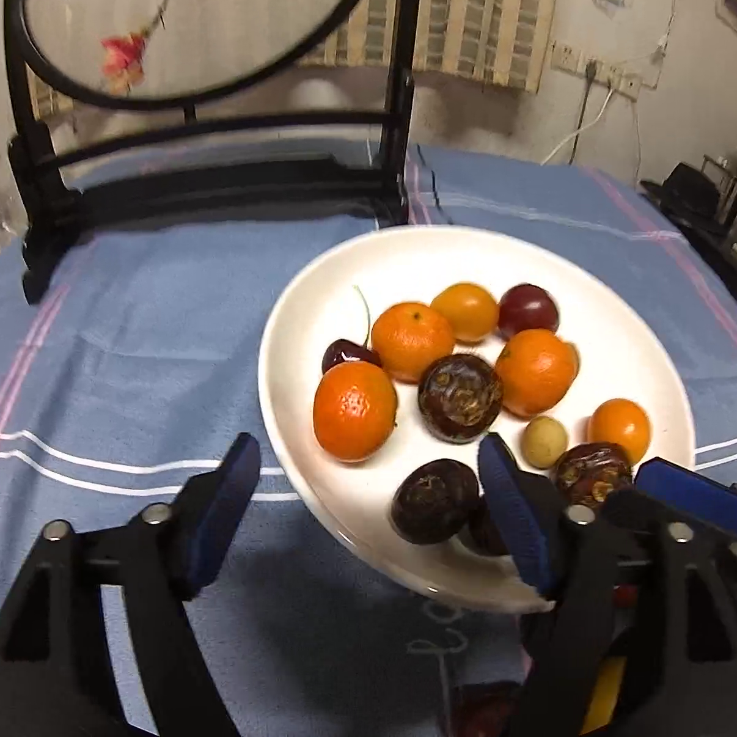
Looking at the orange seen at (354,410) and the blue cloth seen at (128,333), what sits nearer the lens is the orange.
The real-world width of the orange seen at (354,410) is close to 1.3 inches.
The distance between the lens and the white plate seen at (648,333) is 8.3 inches.
